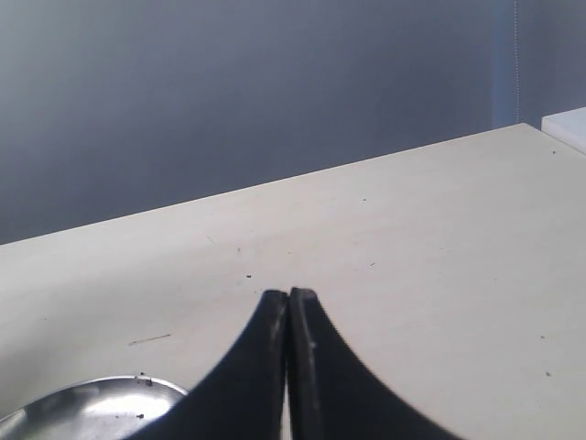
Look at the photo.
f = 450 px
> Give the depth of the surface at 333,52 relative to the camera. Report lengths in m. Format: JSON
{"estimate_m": 0.891}
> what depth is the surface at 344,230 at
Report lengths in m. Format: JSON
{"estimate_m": 0.522}
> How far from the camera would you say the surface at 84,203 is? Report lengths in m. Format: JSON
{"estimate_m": 0.981}
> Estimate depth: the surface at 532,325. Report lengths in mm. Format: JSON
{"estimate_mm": 350}
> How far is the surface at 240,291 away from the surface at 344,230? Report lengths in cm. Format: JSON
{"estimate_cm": 14.1}
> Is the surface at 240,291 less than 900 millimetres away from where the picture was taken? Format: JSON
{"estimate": true}
